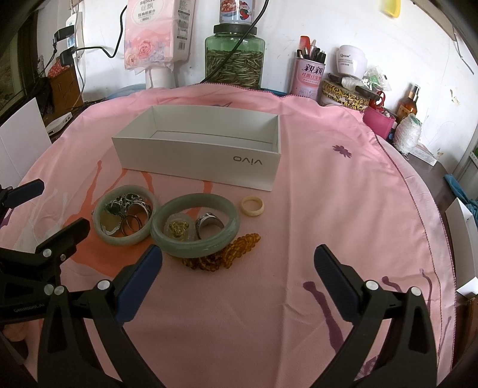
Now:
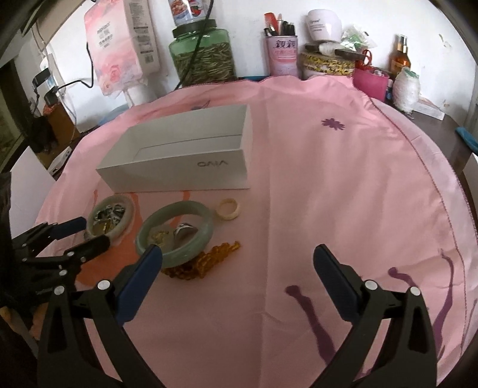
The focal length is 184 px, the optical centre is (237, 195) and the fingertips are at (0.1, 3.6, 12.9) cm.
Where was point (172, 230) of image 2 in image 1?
[193, 220]
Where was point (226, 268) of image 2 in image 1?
[251, 261]
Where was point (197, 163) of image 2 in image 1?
[233, 157]
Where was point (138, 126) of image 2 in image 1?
[161, 107]
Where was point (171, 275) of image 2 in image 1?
[194, 266]
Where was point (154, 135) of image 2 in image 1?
[176, 120]
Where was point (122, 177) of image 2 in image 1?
[138, 153]
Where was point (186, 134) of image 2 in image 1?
[210, 127]
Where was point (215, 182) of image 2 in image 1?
[240, 179]
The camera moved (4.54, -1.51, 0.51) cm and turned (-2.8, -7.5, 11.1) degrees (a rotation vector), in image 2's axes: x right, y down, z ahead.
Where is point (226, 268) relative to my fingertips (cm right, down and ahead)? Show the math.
In image 1: (251, 261)
Lens distortion: small
Corrected for the turn = (251, 261) rotated by (2.8, 7.5, -11.1) degrees = (287, 246)
Parallax in x = 287 - 226 = 61 px
Pixels from centre = 287 - 237 = 50 px
Depth = (focal length × move right - pixels from centre × move ahead) / parallax = (184 × 4.54 - 50 × 0.51) / 61 = (835.36 - 25.5) / 61 = 809.86 / 61 = 13.3 cm
Right of the camera ≈ -0.8 cm
Down from the camera ≈ 5.6 cm
From the fingertips = (right, down, depth) - fingertips = (-0.8, 5.6, 13.3) - (0.1, 3.6, 12.9) = (-0.9, 2.0, 0.4) cm
If I closed now, would that point be between the fingertips? no
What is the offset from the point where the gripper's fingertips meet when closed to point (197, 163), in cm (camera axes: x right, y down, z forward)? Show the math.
In image 1: (233, 157)
Lens distortion: small
Corrected for the turn = (233, 157) rotated by (2.8, 7.5, -11.1) degrees = (249, 147)
Parallax in x = 249 - 197 = 52 px
Pixels from centre = 249 - 237 = 12 px
Depth = (focal length × move right - pixels from centre × move ahead) / parallax = (184 × 4.54 - 12 × 0.51) / 52 = (835.36 - 6.12) / 52 = 829.24 / 52 = 15.9 cm
Right of the camera = (x - centre x) × depth / focal length = (197 - 237) × 15.9 / 184 = -3.5 cm
Down from the camera = (y - centre y) × depth / focal length = (163 - 195) × 15.9 / 184 = -2.8 cm
From the fingertips = (right, down, depth) - fingertips = (-3.5, -2.8, 15.9) - (0.1, 3.6, 12.9) = (-3.6, -6.4, 3.0) cm
If I closed now, would that point be between the fingertips? no
